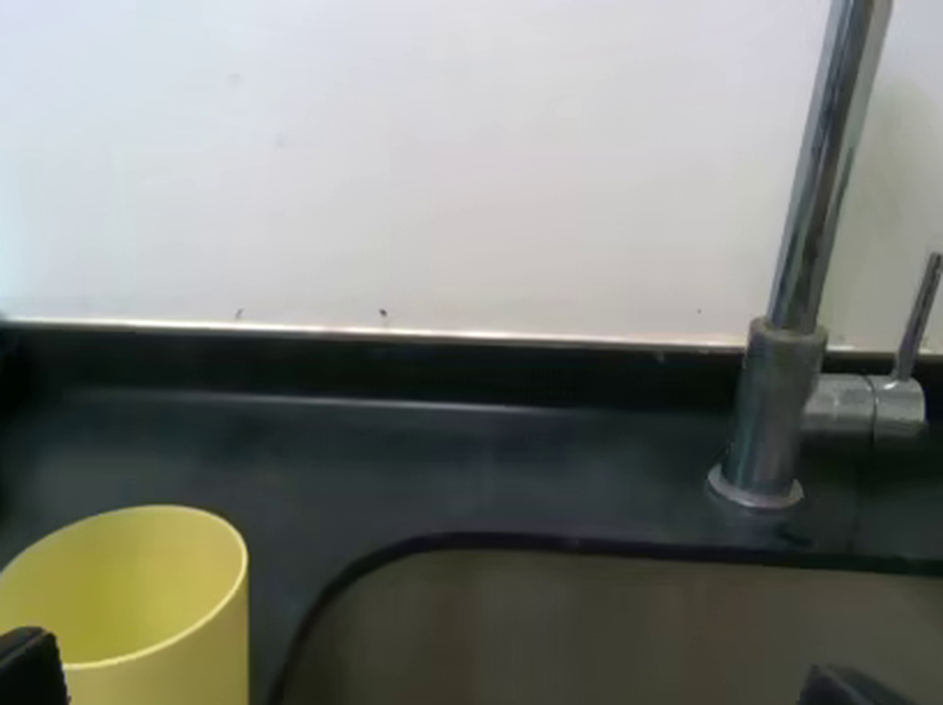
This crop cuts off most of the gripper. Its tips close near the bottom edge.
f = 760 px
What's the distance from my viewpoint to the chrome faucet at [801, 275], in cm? 35.7 centimeters
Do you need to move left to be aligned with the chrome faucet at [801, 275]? No
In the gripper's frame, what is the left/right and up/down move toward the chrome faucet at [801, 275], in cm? Right 17.2 centimeters, down 3.1 centimeters
